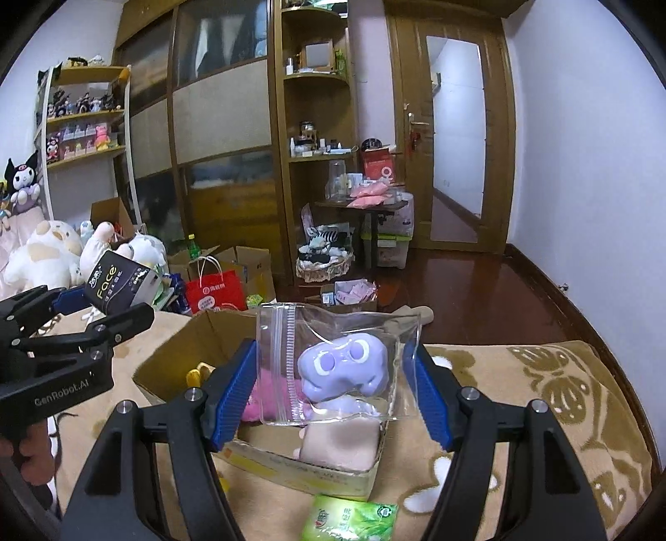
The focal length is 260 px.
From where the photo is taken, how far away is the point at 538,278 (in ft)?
4.17

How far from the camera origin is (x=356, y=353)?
3.90 inches

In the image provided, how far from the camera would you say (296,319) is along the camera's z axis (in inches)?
4.46

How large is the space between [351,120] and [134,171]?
1.49m

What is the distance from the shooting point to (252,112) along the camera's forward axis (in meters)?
1.04

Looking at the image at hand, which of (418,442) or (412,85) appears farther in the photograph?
(412,85)

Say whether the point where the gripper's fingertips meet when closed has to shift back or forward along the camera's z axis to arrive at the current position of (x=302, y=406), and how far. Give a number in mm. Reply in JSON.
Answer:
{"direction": "back", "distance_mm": 30}

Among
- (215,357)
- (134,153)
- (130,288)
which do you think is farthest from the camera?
(134,153)

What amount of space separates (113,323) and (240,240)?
1420 mm

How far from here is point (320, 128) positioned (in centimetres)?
125.8

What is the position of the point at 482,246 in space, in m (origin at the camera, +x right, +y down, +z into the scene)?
(1.165, -0.232, 1.740)

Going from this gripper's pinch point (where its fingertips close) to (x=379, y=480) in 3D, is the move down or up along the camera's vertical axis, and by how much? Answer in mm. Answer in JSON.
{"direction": "down", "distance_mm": 166}

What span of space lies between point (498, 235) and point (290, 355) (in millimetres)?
2065

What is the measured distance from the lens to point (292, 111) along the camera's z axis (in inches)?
43.04

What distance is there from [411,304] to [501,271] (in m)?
0.84

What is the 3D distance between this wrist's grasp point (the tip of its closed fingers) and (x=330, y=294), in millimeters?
1027

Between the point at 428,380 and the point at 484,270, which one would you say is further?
the point at 484,270

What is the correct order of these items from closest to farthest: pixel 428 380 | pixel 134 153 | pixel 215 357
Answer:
pixel 428 380
pixel 215 357
pixel 134 153

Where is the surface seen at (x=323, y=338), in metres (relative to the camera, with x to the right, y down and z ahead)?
(-0.004, 0.027, 0.107)

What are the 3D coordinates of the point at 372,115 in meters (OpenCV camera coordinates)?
(0.270, -1.076, 1.457)

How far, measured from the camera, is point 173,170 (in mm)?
1227

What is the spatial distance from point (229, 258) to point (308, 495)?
125.9 cm

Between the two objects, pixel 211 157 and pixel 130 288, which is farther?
pixel 211 157

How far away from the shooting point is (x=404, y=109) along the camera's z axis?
1404 millimetres

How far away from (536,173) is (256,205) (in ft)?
5.95

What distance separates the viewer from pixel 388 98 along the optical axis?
4.540 ft

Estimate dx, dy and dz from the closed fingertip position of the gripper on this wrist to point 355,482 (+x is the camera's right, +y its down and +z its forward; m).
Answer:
(0.015, 0.104, 0.003)
